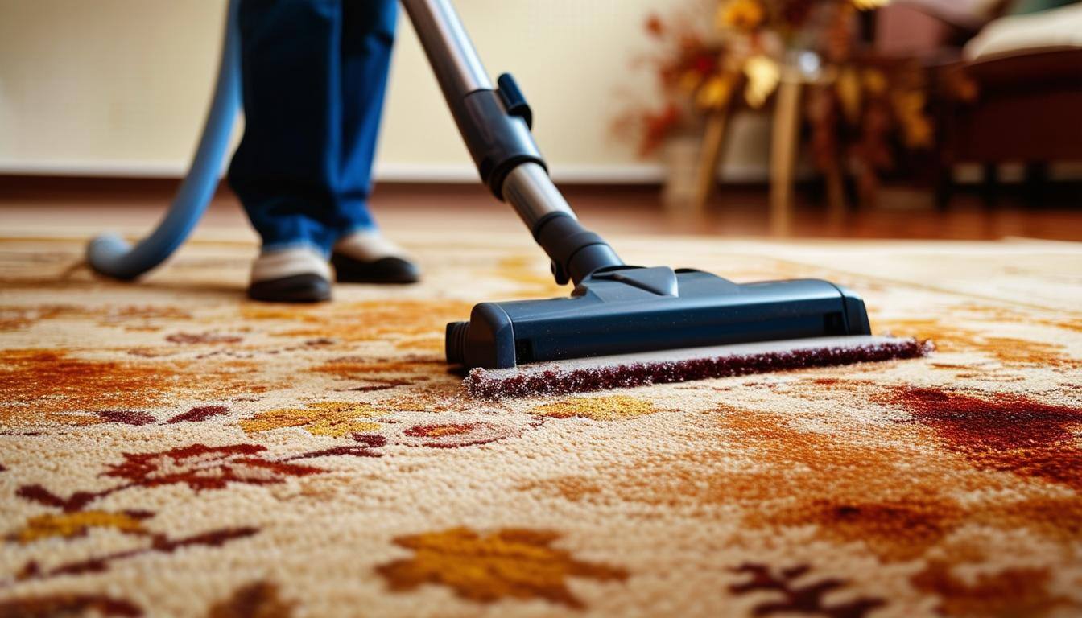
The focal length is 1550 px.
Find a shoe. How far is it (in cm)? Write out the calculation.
Position in the image: (371, 260)
Endpoints: (331, 251), (420, 270)
Apparent size = sqrt((420 - 331)^2 + (270 - 251)^2) = 91 px
True size ≈ 14.0 cm
Depth = focal length * true size / apparent size = 1550 * 14.0 / 91 = 238.5 cm
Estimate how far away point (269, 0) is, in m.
2.196
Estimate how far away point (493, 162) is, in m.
1.690
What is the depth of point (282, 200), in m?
2.304
